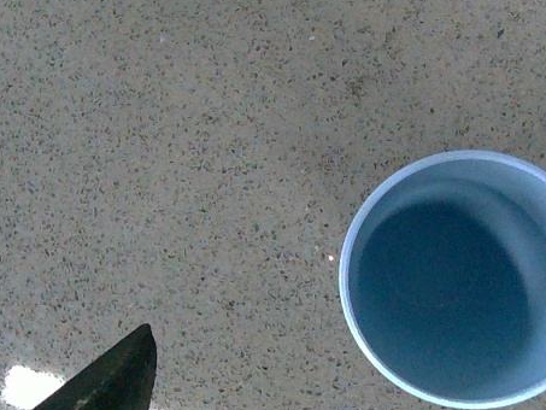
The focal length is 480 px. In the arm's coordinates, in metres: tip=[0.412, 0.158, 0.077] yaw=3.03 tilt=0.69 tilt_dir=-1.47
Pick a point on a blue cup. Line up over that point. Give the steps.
Blue cup: at (471, 253)
Going straight down, the gripper lands at: (357, 331)
Offset right in the image ≈ 0.052 m
Offset up in the image ≈ 0.035 m
Image right, in the arm's axes = (cos(yaw), sin(yaw)) = (cos(3.03), sin(3.03)) = (-0.994, 0.111)
Image up, in the arm's axes = (-sin(yaw), cos(yaw)) = (-0.111, -0.994)
Move = offset right × image right + offset up × image up = 0.052 × (-0.994, 0.111) + 0.035 × (-0.111, -0.994) = (-0.056, -0.029) m
New position = tip + move = (0.412, 0.158) + (-0.056, -0.029) = (0.356, 0.129) m
Length of the move = √((-0.056)² + (-0.029)²) = 0.063 m
Already lined up (within 0.02 m)? 0.063 ≥ 0.02, so no
